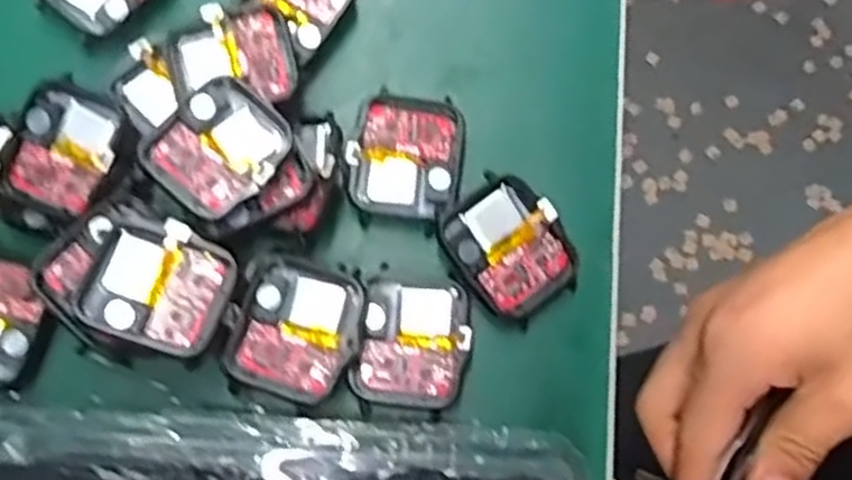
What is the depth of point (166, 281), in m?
0.25
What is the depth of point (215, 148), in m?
0.26
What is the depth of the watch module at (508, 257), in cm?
27.7
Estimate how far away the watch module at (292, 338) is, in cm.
26.0
